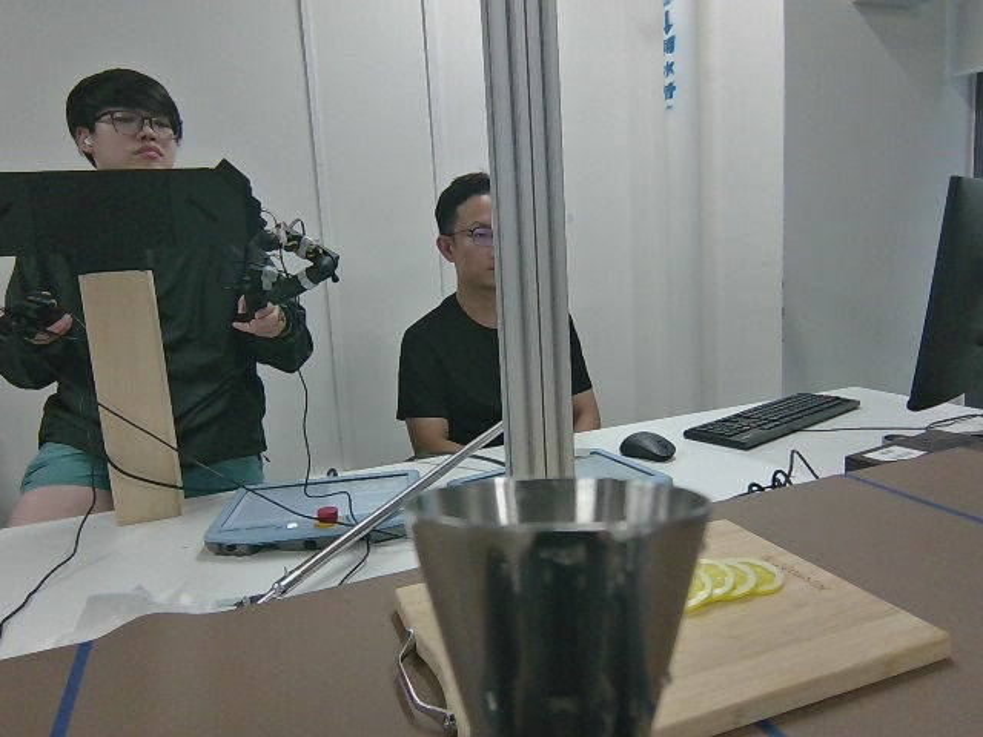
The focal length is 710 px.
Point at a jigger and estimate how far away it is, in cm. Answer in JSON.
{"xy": [558, 576], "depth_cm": 10.0}
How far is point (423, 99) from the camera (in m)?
2.54
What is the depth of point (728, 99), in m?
2.51
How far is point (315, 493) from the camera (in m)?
1.12
